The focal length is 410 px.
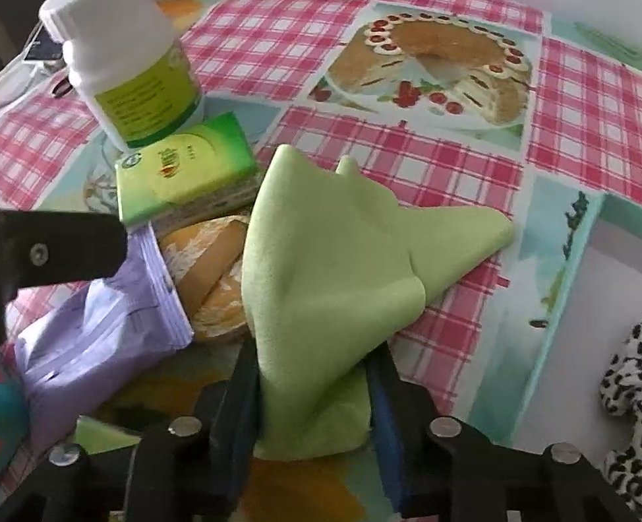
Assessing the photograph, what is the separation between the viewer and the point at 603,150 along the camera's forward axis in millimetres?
162

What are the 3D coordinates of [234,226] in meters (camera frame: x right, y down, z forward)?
(-0.032, -0.013, 0.148)

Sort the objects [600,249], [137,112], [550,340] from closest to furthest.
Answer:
[550,340], [600,249], [137,112]

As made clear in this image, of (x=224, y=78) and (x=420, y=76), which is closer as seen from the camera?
(x=420, y=76)

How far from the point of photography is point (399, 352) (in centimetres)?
13.4

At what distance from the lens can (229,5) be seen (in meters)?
0.271

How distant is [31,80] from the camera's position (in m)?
0.284

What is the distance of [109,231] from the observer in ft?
0.329

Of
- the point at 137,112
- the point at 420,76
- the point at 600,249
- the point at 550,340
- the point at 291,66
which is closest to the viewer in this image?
the point at 550,340

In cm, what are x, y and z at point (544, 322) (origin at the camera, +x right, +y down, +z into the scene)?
(8.1, 2.3, 13.0)

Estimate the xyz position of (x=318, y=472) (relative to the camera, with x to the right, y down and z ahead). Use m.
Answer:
(-0.001, 0.067, 0.117)

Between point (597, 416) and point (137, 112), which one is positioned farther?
point (137, 112)

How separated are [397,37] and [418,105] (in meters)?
0.068

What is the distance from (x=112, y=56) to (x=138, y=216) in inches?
2.86

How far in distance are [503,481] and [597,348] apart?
0.083 m

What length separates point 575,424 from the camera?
0.355 ft

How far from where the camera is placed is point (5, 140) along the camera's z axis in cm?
23.5

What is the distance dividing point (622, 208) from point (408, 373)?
0.098 m

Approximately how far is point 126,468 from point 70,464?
0.47 inches

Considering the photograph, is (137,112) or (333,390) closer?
(333,390)

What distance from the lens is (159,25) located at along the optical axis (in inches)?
5.92

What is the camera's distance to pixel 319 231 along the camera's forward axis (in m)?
0.117

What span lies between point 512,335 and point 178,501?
0.118 m
